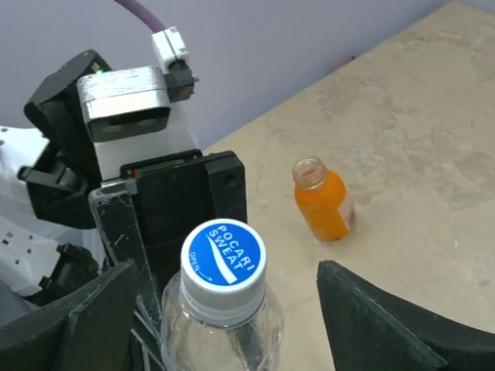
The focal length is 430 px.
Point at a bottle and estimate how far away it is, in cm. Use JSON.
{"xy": [322, 199], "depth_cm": 50.3}
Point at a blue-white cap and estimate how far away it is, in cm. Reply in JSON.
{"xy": [222, 252], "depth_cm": 14.4}
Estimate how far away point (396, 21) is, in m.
0.813
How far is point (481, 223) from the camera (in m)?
0.481
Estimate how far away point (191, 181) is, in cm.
24.8
